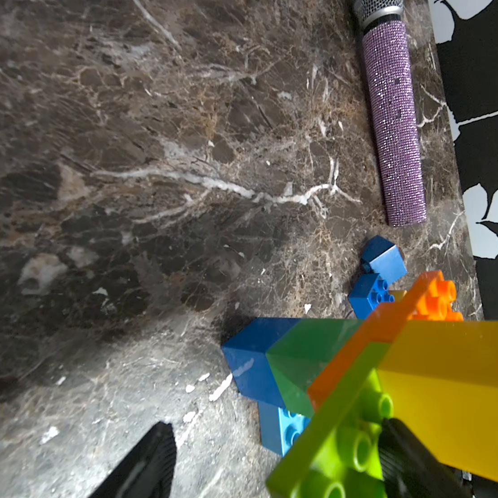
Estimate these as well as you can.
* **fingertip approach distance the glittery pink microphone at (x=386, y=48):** 11.1 inches
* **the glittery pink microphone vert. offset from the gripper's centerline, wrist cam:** Up 5.0 inches
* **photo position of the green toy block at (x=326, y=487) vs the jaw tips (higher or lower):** Lower
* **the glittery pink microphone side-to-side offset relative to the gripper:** Right 4.3 inches
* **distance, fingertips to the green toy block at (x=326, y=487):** 1.0 inches
